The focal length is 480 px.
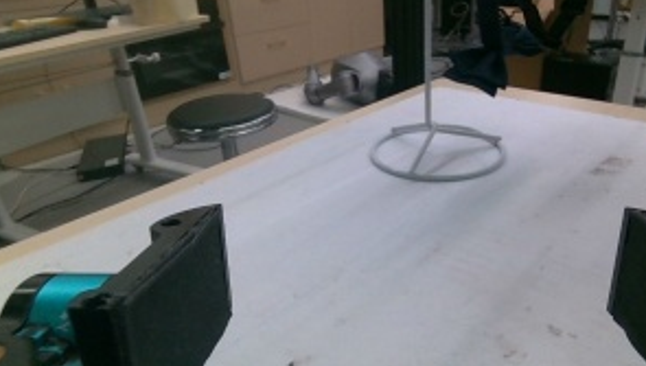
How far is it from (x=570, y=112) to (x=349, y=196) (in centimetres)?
32.5

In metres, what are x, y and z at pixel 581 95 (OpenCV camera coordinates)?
(1.137, -0.387, 1.997)

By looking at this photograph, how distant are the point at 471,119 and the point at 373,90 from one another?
1.944 m

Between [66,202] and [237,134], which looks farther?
[66,202]

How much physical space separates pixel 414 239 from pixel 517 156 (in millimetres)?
182

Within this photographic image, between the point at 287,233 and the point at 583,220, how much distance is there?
228mm

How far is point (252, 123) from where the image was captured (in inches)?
52.49

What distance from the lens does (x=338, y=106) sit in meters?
2.562

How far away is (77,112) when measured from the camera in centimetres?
181.5

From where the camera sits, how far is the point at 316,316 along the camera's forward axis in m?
0.281

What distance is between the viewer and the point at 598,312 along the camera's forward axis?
0.257 meters

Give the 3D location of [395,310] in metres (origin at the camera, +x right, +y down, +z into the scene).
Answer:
(0.044, 0.076, 0.278)

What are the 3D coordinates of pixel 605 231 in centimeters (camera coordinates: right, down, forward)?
(20.7, 3.5, 32.7)

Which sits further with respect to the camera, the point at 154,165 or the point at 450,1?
the point at 450,1

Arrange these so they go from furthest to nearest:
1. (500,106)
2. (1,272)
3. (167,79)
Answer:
(167,79), (500,106), (1,272)

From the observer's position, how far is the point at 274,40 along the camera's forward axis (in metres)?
2.973

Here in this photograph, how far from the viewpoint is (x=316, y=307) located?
0.949 feet

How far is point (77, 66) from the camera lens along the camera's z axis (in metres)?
2.185

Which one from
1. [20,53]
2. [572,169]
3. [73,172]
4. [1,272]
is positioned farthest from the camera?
[73,172]

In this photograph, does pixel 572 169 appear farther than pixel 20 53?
No

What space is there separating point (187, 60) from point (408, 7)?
1542 millimetres

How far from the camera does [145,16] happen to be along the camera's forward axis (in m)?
1.538

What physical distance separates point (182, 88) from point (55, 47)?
4.744 ft
